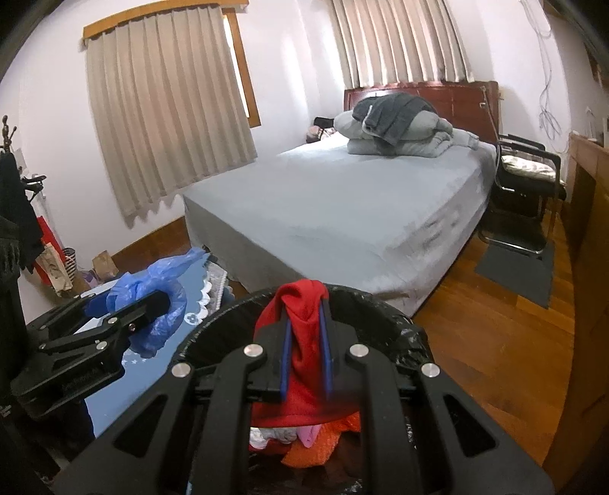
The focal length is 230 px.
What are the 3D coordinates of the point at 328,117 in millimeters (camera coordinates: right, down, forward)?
(295, -1762, 2736)

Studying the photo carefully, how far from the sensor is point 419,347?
0.715 ft

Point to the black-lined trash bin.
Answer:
(380, 300)

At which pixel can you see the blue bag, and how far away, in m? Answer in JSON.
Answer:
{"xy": [173, 312], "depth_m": 0.139}

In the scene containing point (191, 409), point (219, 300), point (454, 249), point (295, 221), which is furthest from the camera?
point (454, 249)

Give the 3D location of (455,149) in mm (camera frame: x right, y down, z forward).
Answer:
(1002, -668, 1219)

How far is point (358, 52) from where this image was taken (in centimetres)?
181.8

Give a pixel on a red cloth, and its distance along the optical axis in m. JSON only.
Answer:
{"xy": [300, 304], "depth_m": 0.113}

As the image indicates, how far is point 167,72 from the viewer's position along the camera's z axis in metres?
1.424

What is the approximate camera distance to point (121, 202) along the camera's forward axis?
64.41 inches

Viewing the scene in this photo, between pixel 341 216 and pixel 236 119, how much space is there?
81.10 inches

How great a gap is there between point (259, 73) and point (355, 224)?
256.7 cm

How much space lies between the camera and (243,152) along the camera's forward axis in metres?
2.268

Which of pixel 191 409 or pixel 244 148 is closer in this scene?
pixel 191 409

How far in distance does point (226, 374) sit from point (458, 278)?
115.9 centimetres

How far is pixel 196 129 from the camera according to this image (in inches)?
73.74

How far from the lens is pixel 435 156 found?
1.124 m

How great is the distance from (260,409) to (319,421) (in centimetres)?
2.7

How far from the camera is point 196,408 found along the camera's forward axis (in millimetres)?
57

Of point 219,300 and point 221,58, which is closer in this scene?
point 219,300
